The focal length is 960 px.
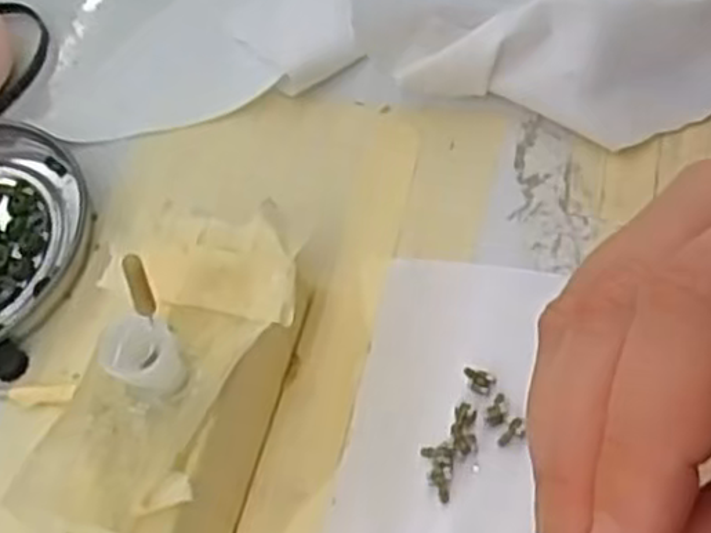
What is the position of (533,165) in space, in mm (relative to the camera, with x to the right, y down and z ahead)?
(51, -29, 272)

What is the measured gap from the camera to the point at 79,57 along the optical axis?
0.328 metres

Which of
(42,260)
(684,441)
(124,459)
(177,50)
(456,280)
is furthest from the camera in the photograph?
(177,50)

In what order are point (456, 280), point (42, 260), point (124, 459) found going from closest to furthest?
point (124, 459) → point (456, 280) → point (42, 260)

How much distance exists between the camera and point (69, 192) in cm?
30.0

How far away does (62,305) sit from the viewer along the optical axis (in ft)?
0.935

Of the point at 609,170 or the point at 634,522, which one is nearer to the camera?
the point at 634,522

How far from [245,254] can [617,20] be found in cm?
12.5

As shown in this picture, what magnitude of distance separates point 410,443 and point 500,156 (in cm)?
8.6

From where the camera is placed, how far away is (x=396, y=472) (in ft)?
0.790

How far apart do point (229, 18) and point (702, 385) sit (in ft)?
0.764

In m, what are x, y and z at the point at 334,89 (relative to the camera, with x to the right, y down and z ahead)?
(-0.006, -0.055, 0.299)

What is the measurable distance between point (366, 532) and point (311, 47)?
149 millimetres

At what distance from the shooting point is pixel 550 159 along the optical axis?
10.70 inches

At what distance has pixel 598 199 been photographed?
263mm

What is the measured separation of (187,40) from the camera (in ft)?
1.060

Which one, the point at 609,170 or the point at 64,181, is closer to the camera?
the point at 609,170

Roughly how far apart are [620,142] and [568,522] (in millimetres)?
146

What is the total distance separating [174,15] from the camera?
32.9cm

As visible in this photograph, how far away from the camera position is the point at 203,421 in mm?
224

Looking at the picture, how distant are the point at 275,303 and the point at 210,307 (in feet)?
0.054

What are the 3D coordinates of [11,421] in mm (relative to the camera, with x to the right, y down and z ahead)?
(-86, 38, 271)

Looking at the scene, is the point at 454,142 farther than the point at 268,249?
Yes
